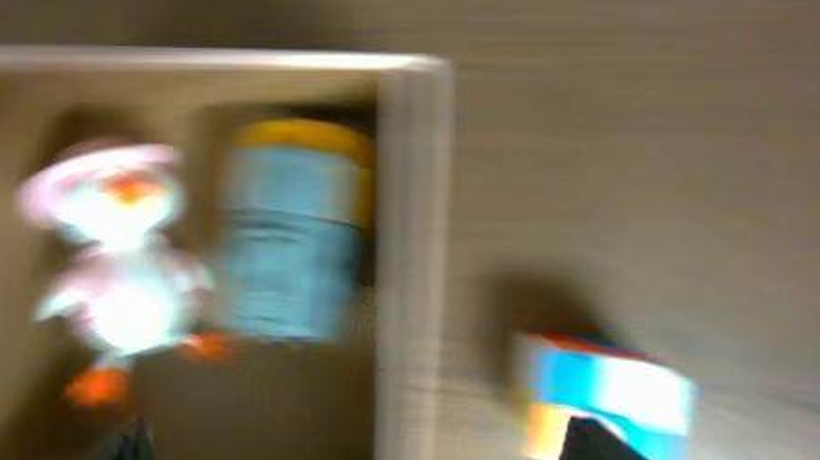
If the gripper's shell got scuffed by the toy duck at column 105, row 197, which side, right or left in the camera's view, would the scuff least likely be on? Right.
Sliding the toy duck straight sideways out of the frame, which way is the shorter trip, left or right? Left.
